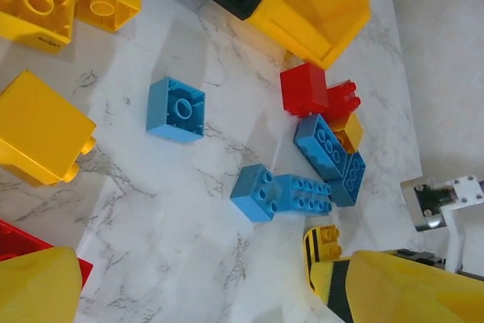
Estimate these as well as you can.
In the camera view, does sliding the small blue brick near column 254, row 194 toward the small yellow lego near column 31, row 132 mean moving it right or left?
left

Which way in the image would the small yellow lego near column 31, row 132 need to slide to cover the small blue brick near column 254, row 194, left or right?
right

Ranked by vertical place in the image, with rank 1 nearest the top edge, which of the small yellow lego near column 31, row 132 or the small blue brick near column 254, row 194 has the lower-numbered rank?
the small yellow lego

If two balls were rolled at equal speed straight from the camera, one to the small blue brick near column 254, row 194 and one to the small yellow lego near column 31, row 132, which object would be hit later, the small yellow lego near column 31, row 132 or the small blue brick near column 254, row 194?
the small blue brick

